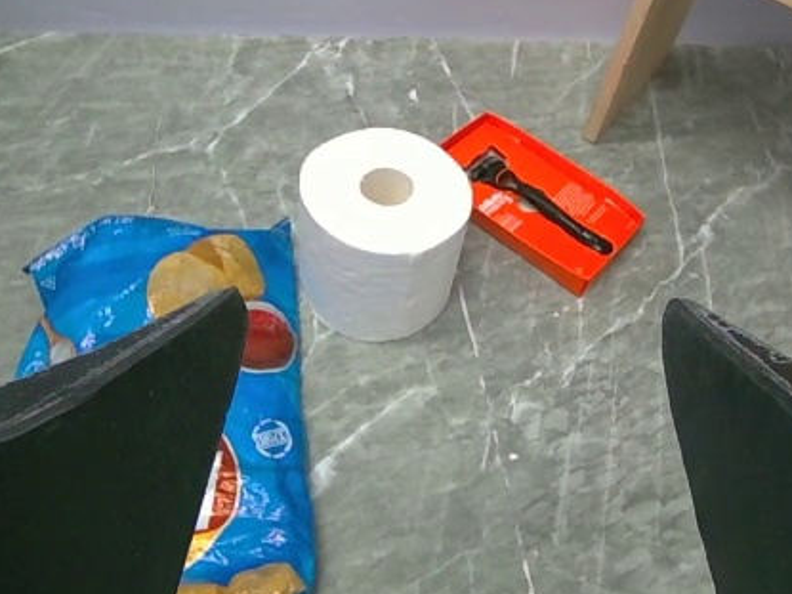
Of the white paper towel roll @ (382, 214) and the blue chips bag @ (121, 272), the one the claw is nearest to is the white paper towel roll.
